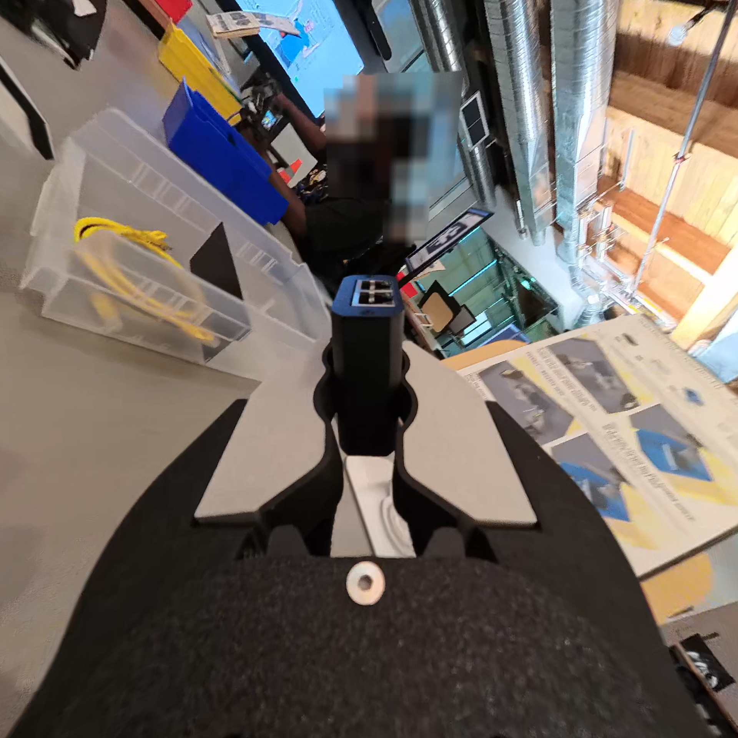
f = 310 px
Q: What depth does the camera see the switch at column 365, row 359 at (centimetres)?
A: ~9.4 centimetres.
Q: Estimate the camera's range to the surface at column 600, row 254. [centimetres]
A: ~429.5 centimetres.
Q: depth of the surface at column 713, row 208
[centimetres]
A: ~295.8 centimetres.
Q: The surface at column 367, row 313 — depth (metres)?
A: ~0.090 metres.
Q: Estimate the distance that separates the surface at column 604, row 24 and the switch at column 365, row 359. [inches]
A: ~145.1 inches.
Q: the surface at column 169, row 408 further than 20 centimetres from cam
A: Yes.
